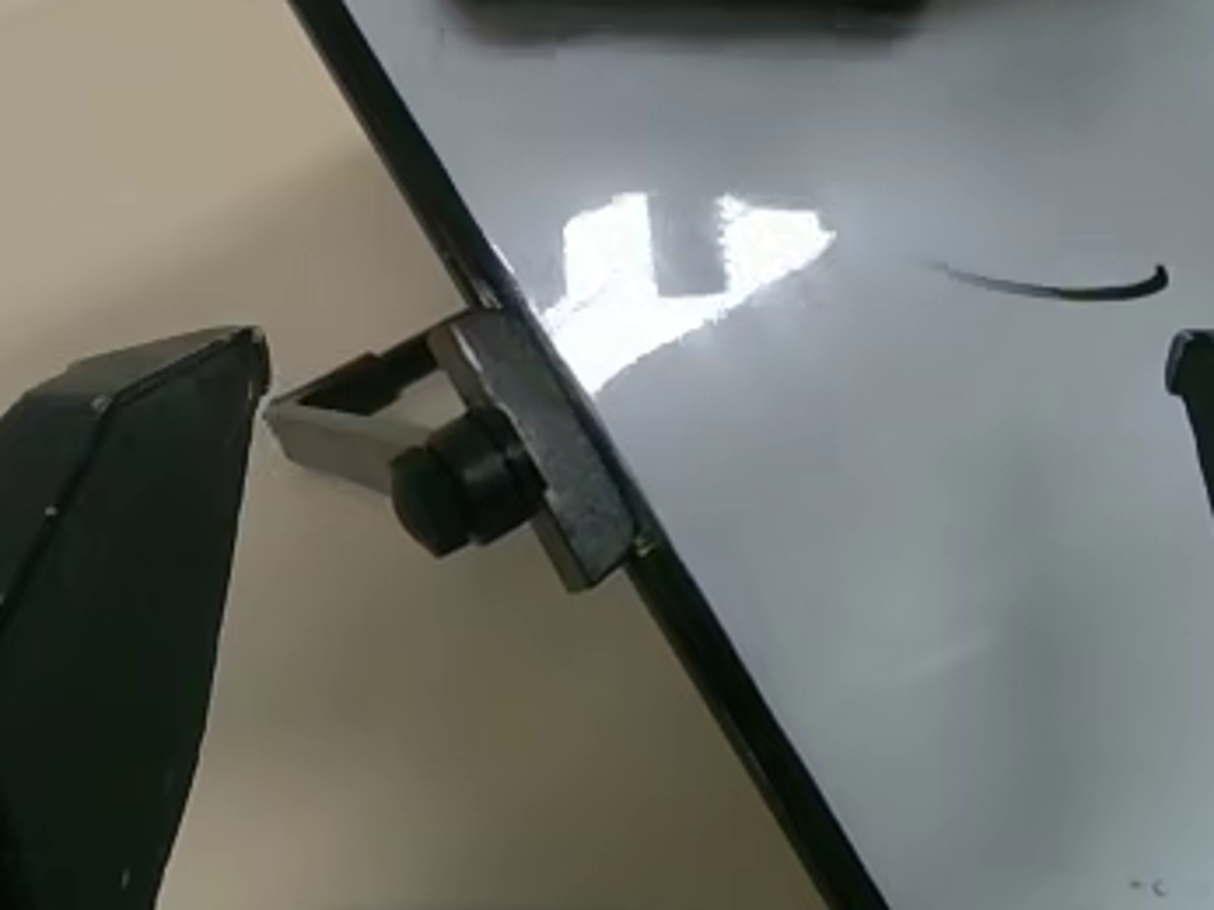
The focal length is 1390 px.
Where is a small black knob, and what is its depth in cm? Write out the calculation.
Pixel: (467, 488)
Edge pixels: (401, 516), (526, 454)
Size in the image = sqrt((526 - 401)^2 + (516 - 454)^2) = 140 px
Real size ≈ 1.5 cm
Distance = focal length * real size / size in the image = 1390 * 1.5 / 140 = 14.9 cm
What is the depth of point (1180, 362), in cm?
11.0
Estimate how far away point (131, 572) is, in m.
0.077
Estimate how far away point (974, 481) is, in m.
0.168
